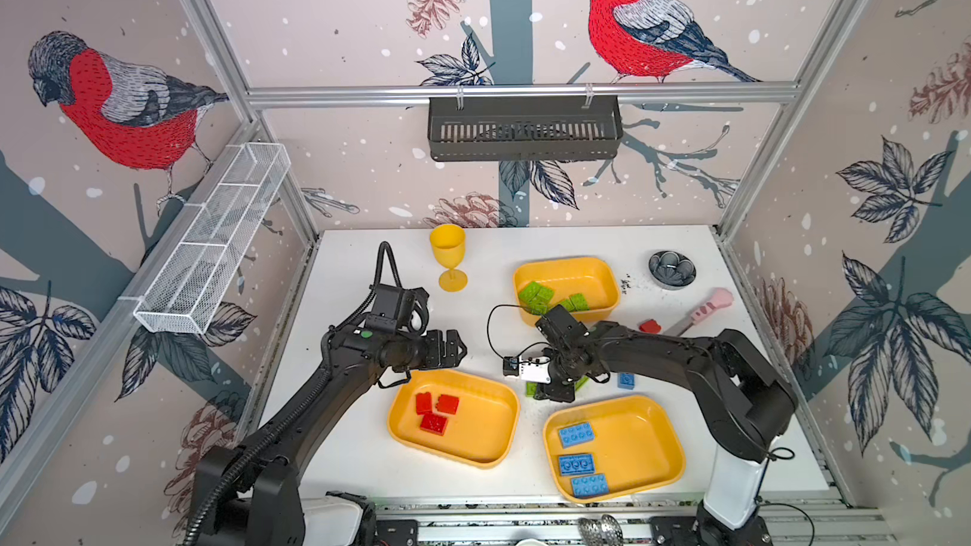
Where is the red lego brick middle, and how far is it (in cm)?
(445, 404), 90.7 cm
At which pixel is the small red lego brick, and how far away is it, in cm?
(422, 401), 91.7 cm
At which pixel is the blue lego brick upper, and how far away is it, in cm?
(578, 463), 81.2 cm
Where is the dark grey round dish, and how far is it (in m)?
(668, 268), 1.133 m
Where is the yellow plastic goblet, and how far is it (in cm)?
(447, 241), 105.6 cm
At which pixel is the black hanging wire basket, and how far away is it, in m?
(459, 131), 0.972 m
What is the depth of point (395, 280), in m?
0.79
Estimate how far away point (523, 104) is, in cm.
96.1
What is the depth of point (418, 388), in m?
0.93
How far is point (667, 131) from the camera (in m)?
1.07
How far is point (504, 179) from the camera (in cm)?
117.7
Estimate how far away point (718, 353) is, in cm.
54.7
